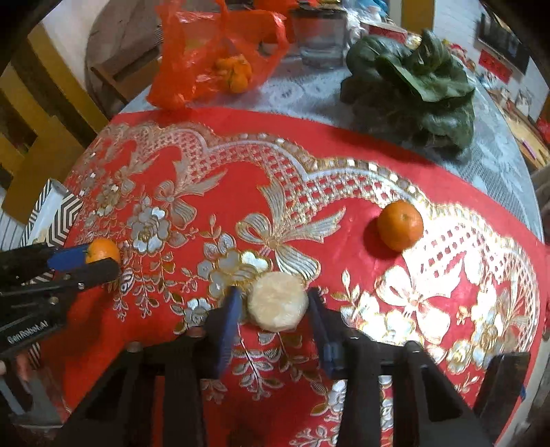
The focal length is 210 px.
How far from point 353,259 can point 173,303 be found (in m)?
0.133

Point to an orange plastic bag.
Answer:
(213, 58)

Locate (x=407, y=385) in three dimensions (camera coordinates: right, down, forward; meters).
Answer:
(0.047, 0.052, 0.048)

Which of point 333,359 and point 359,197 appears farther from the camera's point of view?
point 359,197

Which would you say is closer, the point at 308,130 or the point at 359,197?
the point at 359,197

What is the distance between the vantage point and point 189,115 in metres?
0.238

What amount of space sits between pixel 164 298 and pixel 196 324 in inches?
1.39

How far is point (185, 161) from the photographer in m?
0.199

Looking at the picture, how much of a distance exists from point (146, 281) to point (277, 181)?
0.138 meters

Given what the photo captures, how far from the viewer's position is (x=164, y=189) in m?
0.188

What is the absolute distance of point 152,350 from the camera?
0.067m

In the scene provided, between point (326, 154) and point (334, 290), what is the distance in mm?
116

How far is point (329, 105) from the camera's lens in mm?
209

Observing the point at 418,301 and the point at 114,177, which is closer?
the point at 418,301

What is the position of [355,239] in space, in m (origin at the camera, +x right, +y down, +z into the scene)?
(0.058, 0.001, 0.138)

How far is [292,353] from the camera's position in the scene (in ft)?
0.382

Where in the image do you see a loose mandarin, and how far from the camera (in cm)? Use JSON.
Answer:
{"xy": [399, 225], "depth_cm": 11.2}

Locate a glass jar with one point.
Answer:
(321, 38)

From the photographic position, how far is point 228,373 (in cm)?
11.6

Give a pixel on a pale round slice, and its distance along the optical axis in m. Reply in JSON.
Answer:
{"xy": [277, 302], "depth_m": 0.112}

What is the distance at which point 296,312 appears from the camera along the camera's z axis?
108 millimetres
